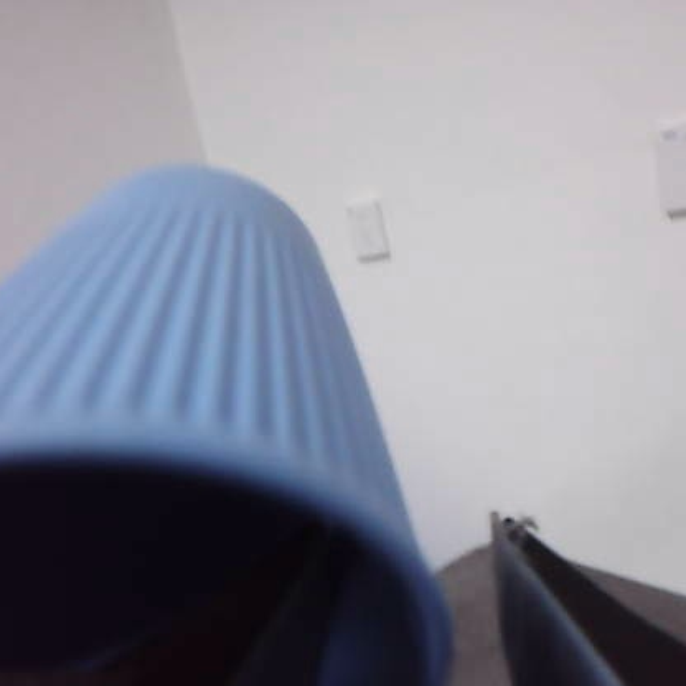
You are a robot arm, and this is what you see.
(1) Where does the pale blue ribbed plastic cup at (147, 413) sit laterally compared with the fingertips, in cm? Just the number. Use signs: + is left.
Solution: +3
